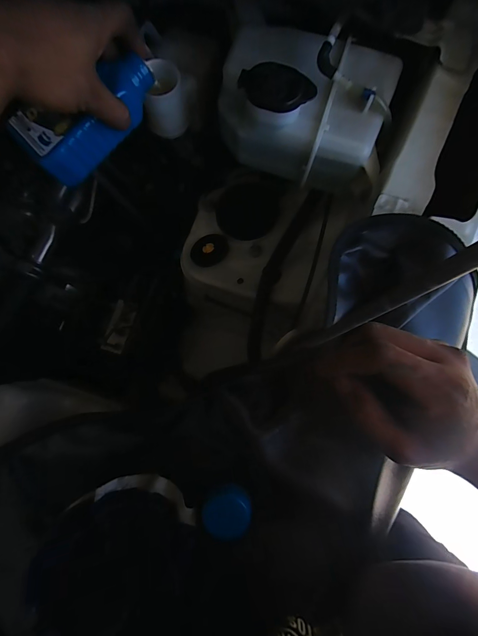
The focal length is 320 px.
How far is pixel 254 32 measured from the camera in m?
0.317

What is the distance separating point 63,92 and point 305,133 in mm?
201

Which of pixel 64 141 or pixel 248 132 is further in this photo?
pixel 248 132

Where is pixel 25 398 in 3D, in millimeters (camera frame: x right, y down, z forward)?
(-271, 102, 403)

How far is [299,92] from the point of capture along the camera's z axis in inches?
10.79

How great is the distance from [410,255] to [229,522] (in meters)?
0.272

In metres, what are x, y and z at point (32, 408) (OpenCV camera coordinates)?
(-0.265, 0.117, 0.407)

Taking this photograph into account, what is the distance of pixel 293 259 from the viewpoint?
42.4 cm

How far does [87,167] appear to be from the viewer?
1.046 feet

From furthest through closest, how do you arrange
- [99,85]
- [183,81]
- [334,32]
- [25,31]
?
[183,81] → [334,32] → [99,85] → [25,31]

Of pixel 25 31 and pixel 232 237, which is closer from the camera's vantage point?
pixel 25 31

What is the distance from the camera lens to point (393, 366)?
192 millimetres

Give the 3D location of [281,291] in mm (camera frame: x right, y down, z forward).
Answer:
(56, -36, 426)

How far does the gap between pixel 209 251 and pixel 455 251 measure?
0.287 meters

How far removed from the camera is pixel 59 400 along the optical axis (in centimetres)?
43.1

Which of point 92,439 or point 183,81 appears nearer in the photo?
point 92,439

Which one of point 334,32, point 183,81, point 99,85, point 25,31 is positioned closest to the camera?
point 25,31

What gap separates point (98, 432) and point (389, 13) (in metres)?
0.460

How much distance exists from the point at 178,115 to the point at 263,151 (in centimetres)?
11.2

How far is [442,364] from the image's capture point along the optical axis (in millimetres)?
196

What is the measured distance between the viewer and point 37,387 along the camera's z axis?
0.420 m

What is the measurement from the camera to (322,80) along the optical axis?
0.299 meters

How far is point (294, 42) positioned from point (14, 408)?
51.4 cm
